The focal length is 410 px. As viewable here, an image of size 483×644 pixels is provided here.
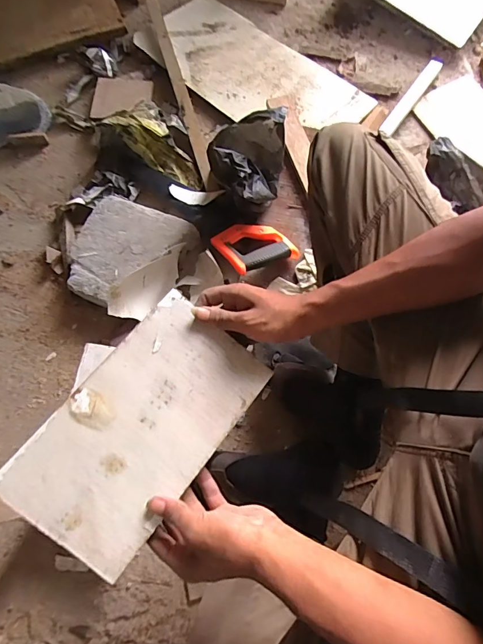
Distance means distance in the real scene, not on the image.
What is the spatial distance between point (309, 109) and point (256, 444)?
731mm

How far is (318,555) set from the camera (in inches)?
14.70

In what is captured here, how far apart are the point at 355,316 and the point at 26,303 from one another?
2.120 feet

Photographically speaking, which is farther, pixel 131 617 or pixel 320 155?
pixel 131 617

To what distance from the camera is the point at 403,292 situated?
0.421 m

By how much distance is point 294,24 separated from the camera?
968 millimetres

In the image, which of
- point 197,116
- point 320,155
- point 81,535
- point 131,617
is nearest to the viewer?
point 81,535

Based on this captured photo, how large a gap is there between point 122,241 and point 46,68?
0.552m

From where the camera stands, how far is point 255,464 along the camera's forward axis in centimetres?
64.0

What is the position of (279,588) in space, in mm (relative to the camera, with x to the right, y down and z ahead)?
(34, 219, 360)

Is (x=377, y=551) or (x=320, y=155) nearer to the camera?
(x=377, y=551)

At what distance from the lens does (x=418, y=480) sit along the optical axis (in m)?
0.385

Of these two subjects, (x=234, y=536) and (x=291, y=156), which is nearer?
(x=234, y=536)

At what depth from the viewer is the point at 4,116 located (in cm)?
86.3

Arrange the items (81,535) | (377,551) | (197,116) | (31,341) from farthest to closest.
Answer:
1. (197,116)
2. (31,341)
3. (81,535)
4. (377,551)

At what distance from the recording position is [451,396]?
37.3 centimetres

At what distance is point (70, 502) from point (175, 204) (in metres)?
0.556

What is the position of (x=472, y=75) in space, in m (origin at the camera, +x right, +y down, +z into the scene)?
(0.577, -0.618, 0.908)

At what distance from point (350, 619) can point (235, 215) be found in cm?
64.9

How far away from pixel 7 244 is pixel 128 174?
0.275 m

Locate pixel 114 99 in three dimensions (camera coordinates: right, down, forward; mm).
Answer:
(-282, -503, 901)

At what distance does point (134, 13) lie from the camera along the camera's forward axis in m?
0.994

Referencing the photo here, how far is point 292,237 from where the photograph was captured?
0.795 metres
